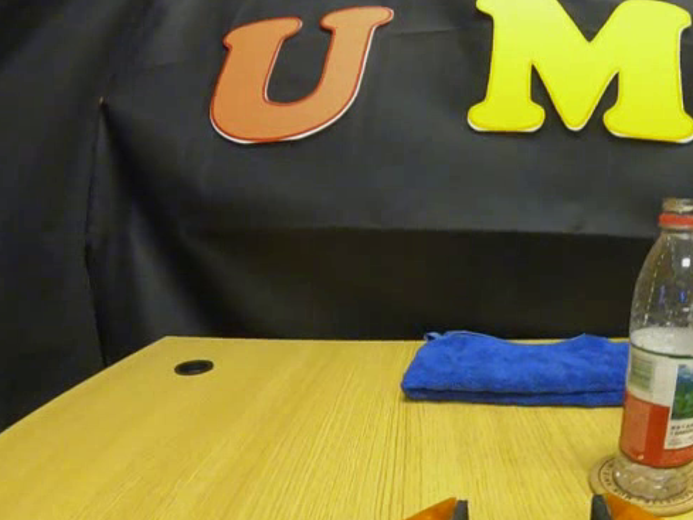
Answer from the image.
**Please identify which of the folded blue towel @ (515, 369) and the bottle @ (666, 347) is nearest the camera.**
That would be the bottle.

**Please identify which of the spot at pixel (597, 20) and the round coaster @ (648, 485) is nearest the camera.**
That would be the round coaster @ (648, 485).

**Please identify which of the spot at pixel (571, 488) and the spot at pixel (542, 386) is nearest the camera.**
That would be the spot at pixel (571, 488).

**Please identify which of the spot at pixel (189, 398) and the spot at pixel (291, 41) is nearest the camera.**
That would be the spot at pixel (189, 398).

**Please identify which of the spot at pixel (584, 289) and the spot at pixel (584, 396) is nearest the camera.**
That would be the spot at pixel (584, 396).

